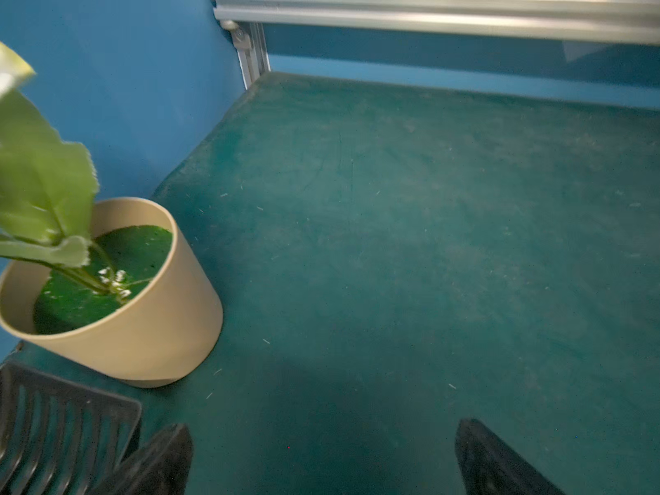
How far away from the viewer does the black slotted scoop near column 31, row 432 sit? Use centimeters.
14.2
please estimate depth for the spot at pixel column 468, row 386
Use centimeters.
16.1
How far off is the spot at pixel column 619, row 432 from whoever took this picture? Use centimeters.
14.6
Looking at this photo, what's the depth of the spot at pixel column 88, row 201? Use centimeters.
12.3
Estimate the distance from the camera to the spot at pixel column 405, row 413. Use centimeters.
15.3
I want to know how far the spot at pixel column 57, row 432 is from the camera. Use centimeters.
14.6
